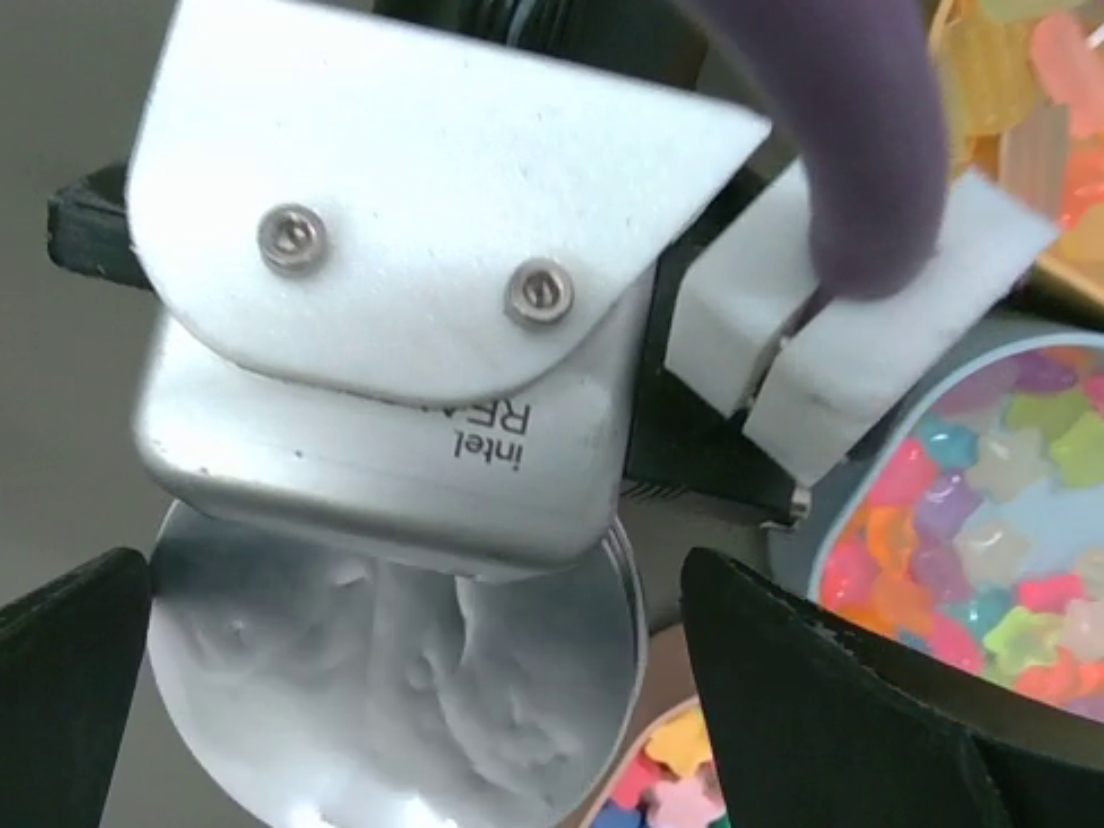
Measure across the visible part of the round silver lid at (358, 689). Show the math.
Actual size ~ 8.0 cm
Endpoints: (158, 680), (632, 702)
Size in pixels = sqrt((632 - 158)**2 + (702 - 680)**2) = 475 px
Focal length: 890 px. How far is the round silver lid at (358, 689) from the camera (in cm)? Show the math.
Depth = focal length * actual size / size in pixels = 890 * 8.0 / 475 = 15.0 cm
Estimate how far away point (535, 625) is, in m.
0.140
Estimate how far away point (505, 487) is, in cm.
7.5
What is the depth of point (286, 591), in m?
0.146
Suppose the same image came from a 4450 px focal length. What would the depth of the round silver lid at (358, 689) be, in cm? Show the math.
Depth = focal length * actual size / size in pixels = 4450 * 8.0 / 475 = 74.9 cm
